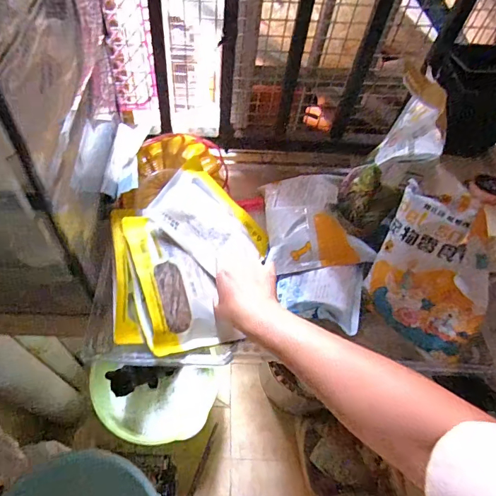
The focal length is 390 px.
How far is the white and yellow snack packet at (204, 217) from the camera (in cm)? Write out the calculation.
Opposite edges: (167, 179), (259, 263)
True span ≈ 19.6 cm
Span in pixels = √((259 − 167)² + (263 − 179)²) = 125 px
Depth = focal length × true span ÷ span in pixels = 390 × 19.6 ÷ 125 = 61.2 cm
